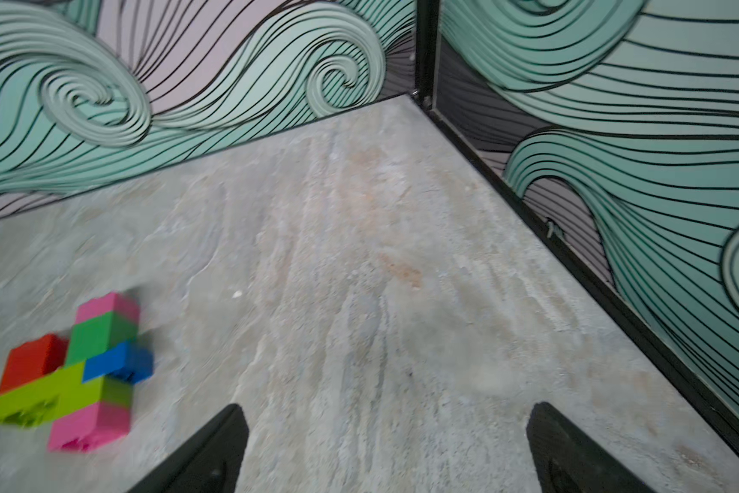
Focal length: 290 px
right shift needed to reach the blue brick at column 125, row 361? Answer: no
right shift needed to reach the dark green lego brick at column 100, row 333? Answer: no
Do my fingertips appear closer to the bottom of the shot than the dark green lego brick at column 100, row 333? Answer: yes
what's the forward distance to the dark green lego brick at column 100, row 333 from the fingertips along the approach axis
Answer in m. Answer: 0.134 metres
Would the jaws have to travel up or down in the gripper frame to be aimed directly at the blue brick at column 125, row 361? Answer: down
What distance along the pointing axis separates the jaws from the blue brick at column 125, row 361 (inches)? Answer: 4.5 inches
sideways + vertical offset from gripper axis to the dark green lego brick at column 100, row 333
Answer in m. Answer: left by 0.249 metres, down by 0.084 metres
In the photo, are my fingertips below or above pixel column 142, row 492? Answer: above
